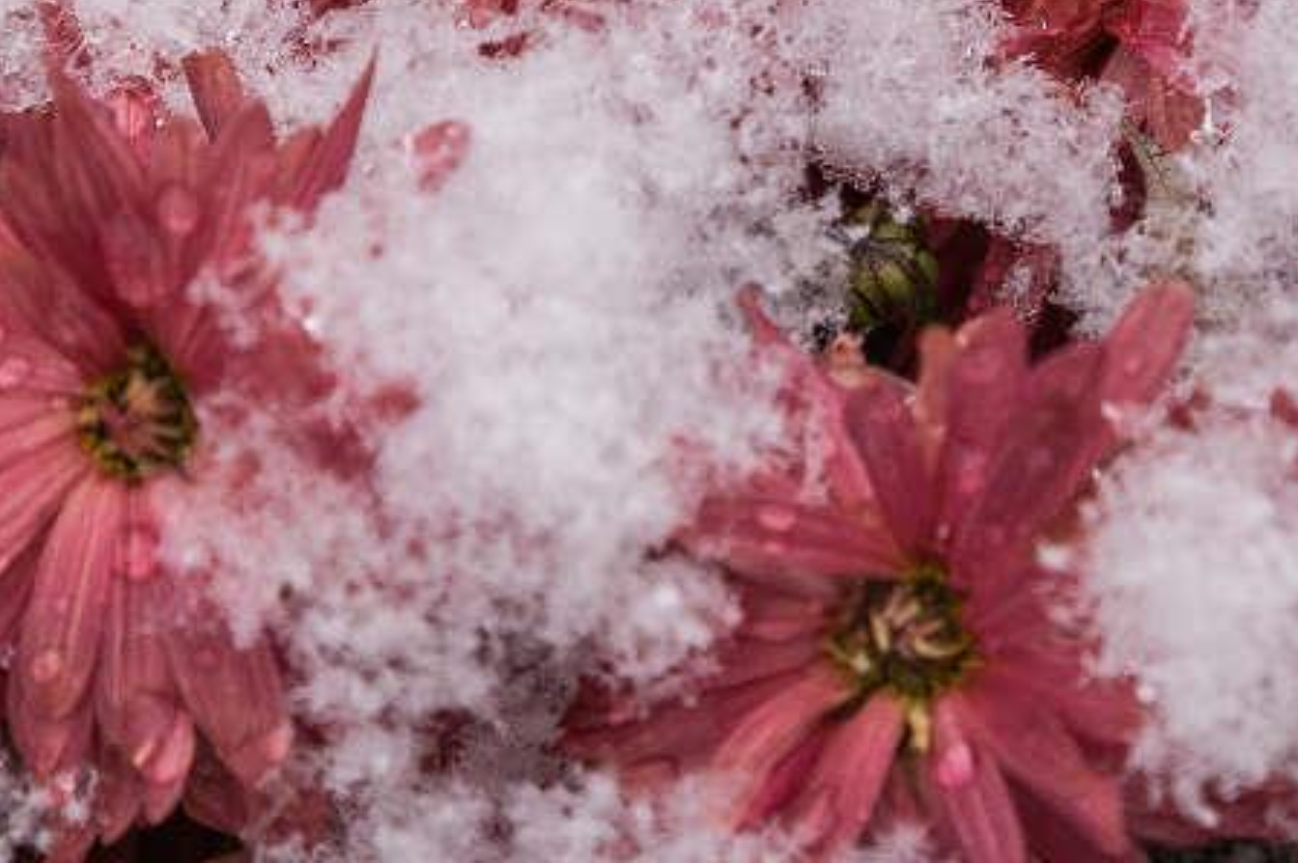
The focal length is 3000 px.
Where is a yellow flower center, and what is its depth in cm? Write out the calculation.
Location: (905, 644)
Endpoints: (893, 580), (925, 748)
Apparent size = √((925 - 893)² + (748 - 580)²) = 171 px
Real size ≈ 1.2 cm
Distance = focal length · real size / apparent size = 3000 · 1.2 / 171 = 21.1 cm
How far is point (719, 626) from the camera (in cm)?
20.5
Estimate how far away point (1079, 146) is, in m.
0.224
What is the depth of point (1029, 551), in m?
0.202
